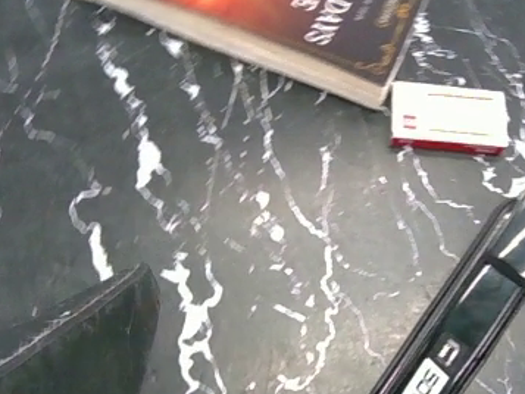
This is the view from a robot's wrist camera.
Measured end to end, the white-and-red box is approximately 2.8in.
